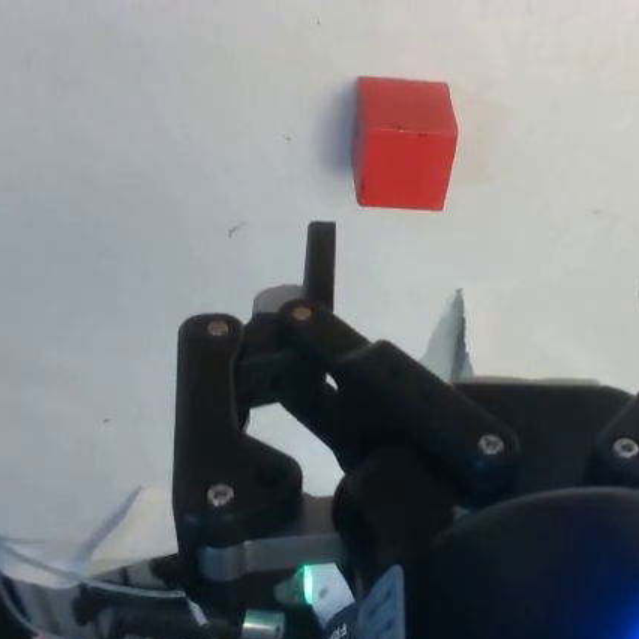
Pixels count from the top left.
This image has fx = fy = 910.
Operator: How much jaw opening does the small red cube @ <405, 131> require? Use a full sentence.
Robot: The estimated width of the small red cube @ <405, 131> is 2.1 inches.
